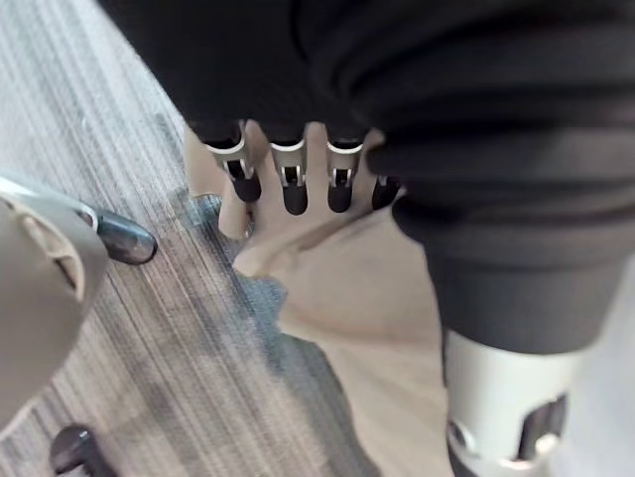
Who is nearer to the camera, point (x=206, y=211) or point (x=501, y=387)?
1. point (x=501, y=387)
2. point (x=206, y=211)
1
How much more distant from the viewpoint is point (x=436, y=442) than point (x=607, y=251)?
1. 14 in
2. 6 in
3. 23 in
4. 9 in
2
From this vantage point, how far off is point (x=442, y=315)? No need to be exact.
3 in
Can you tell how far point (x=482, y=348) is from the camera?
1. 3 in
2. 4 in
1
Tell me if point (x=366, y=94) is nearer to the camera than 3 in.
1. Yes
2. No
1
